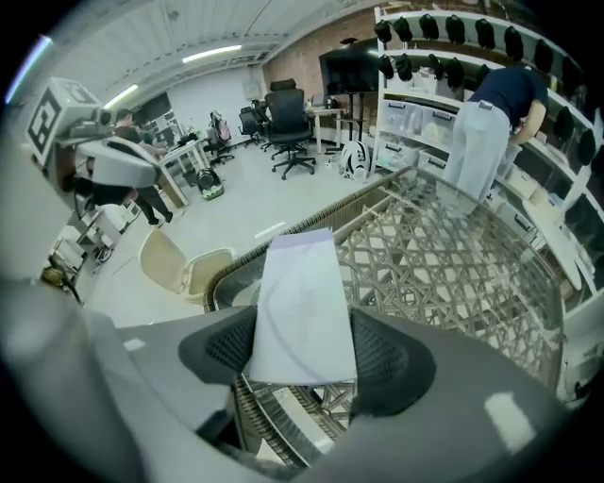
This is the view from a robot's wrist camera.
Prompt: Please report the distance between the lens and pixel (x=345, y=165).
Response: Around 153.3 centimeters.

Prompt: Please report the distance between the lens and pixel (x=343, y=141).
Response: Around 238.2 centimeters.

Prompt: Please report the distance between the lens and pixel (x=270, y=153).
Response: Around 274.2 centimeters.

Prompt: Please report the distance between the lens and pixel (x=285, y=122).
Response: Around 155.4 centimeters.

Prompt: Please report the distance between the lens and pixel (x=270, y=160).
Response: Around 239.4 centimeters.

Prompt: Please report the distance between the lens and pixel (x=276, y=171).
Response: Around 200.8 centimeters.

